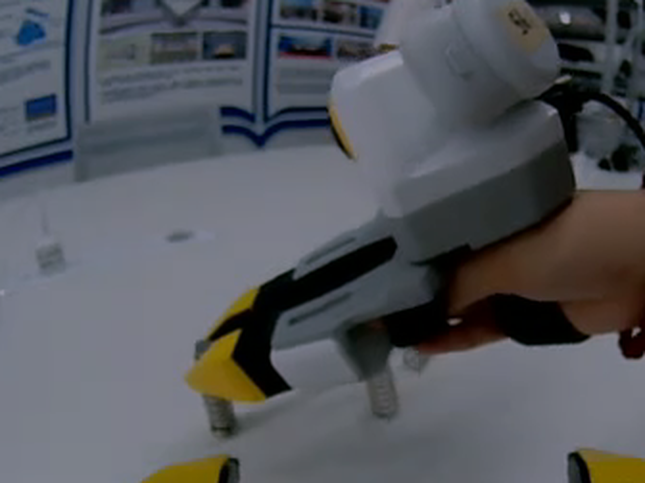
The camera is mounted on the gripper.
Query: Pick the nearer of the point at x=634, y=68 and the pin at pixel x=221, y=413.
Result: pin at pixel x=221, y=413
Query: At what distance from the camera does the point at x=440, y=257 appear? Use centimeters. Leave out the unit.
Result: 12.3
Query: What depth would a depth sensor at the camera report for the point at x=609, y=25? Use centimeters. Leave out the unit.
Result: 151.9
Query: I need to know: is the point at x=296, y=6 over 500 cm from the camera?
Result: no
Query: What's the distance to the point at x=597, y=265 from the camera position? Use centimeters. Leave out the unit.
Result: 10.4
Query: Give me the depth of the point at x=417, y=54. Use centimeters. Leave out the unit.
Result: 9.7
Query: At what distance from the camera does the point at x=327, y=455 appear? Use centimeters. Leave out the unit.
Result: 19.2
